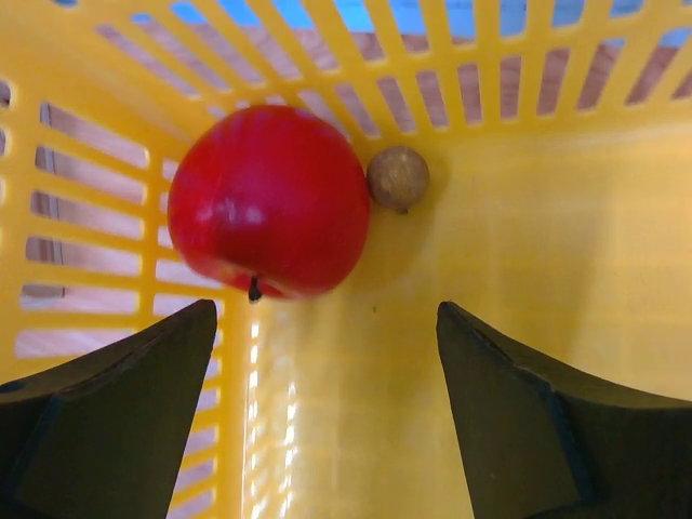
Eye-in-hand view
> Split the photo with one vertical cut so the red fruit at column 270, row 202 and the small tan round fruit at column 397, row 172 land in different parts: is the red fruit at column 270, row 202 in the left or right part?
left
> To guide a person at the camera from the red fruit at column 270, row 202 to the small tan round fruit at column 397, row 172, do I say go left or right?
right
